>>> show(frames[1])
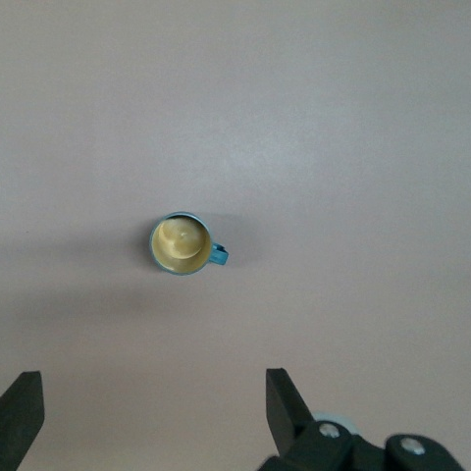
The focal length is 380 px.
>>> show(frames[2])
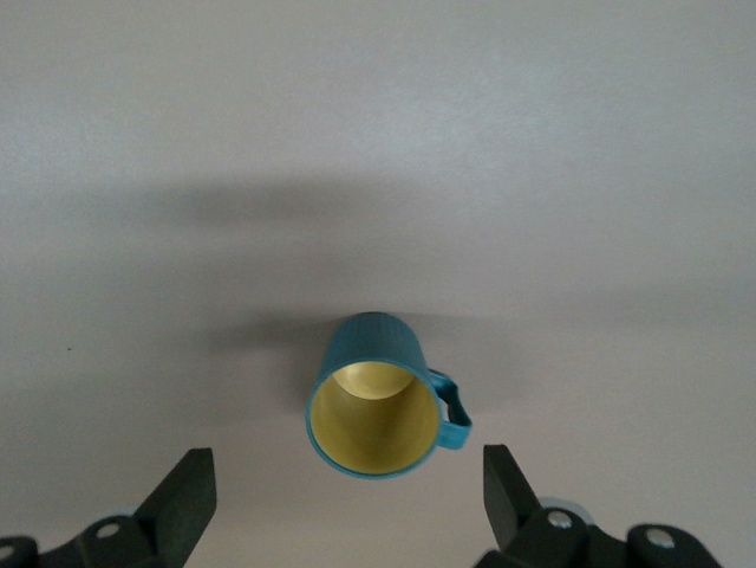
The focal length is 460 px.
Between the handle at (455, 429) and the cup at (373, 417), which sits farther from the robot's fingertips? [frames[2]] the cup
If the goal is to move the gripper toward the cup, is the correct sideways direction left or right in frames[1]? right
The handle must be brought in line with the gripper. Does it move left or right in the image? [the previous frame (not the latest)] left
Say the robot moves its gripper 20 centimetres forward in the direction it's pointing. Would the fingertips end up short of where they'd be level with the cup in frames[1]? yes
